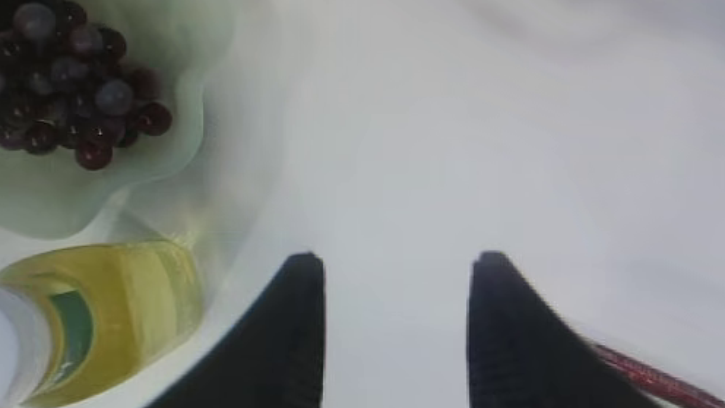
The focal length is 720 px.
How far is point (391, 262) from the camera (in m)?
0.428
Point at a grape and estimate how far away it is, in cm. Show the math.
Location: (114, 97)
Edges: (114, 79), (114, 116)
Span in pixels = 116 − 79 = 37 px
Actual span ≈ 1.8 cm
Distance = focal length × actual span / span in pixels = 720 × 1.8 / 37 = 35.0 cm
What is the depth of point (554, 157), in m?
0.443
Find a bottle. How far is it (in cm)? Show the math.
Location: (66, 323)
Edges: (34, 256), (71, 402)
Span in pixels = √((71 − 34)² + (402 − 256)²) = 151 px
Actual span ≈ 5.8 cm
Distance = focal length × actual span / span in pixels = 720 × 5.8 / 151 = 27.7 cm
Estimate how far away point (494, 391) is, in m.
0.098
